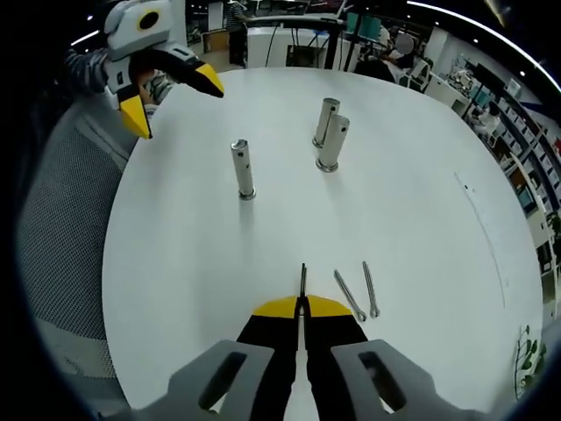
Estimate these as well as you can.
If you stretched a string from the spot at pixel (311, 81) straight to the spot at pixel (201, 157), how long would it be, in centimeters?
33.6 cm or so.
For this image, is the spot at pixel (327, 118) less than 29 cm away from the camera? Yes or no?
Yes
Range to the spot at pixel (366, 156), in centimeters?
Roughly 23.5 cm.
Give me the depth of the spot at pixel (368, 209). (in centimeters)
Somewhere near 19.1 cm.
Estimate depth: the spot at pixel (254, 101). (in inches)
11.2 in from the camera.
